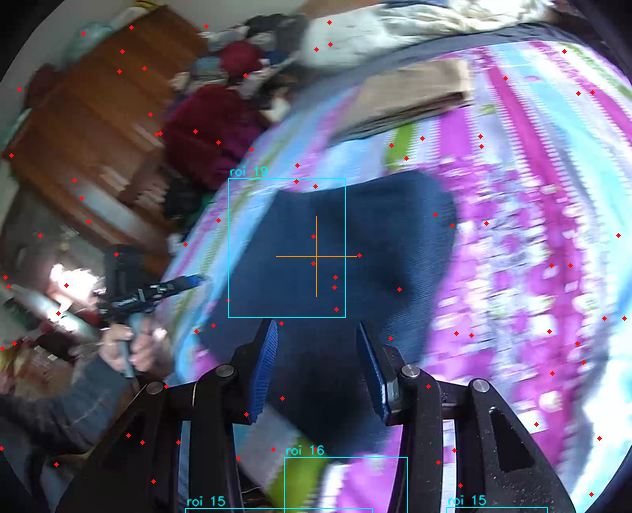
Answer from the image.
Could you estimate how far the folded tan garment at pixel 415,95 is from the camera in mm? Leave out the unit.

340

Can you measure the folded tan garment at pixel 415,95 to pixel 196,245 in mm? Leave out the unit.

717

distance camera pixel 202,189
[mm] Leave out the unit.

1245

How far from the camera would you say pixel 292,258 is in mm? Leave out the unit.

319

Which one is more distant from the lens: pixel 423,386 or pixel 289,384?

pixel 289,384

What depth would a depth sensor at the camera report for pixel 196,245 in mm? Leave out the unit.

708

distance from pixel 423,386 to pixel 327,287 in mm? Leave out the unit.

193

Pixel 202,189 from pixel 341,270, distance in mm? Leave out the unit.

1266

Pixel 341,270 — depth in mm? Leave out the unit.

257

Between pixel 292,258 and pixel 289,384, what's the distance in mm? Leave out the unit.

161

